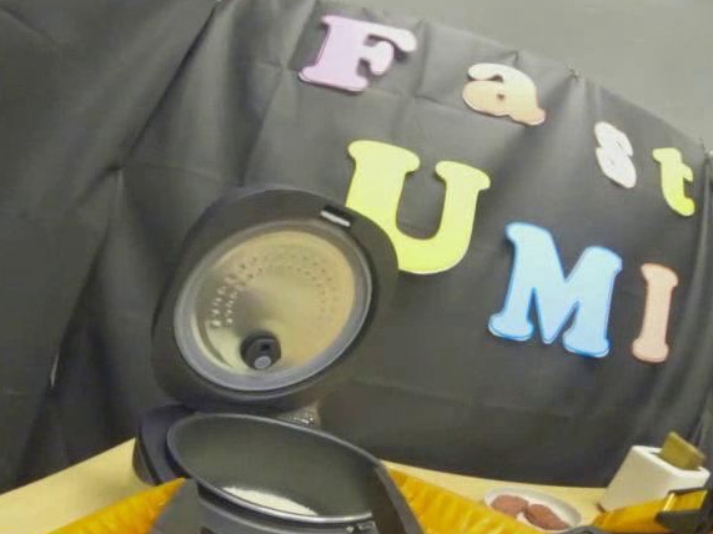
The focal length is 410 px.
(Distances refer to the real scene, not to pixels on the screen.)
The distance separating the spot at pixel (182, 311) and the spot at pixel (310, 84) is roughly 91.7cm.
Relative to the camera, the spot at pixel (182, 311) sits at a depth of 34.0cm.
Measured from the camera, the spot at pixel (533, 136) is 102.5cm away.
The spot at pixel (310, 84) sits 100.5cm from the camera.
